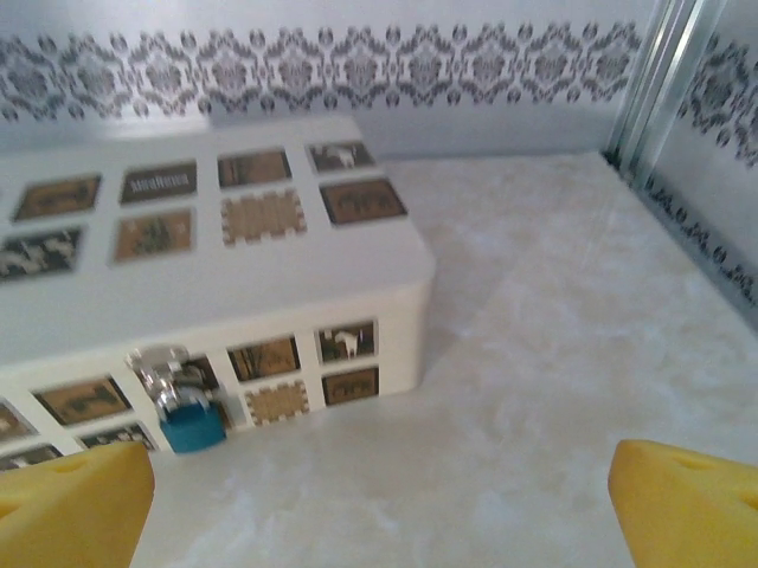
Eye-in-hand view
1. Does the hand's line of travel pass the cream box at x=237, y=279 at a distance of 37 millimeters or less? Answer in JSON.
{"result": false}
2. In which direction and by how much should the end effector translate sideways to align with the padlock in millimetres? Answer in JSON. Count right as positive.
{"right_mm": -84}
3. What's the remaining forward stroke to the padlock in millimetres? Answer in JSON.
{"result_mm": 91}
